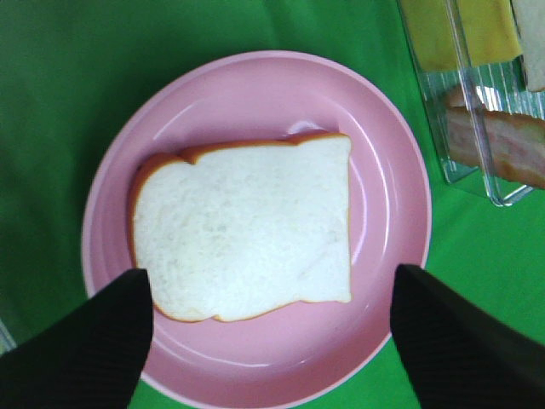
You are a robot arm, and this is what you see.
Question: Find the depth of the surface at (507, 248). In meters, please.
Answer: About 0.354 m.

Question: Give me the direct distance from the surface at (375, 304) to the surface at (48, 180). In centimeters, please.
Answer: Somewhere around 21.4 cm.

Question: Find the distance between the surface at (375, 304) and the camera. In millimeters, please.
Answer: It's 286 mm away.

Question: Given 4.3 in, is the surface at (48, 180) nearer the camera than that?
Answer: no

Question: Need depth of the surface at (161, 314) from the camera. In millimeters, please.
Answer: The camera is 232 mm from the surface at (161, 314).

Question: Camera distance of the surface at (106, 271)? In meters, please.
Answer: Maybe 0.215 m.

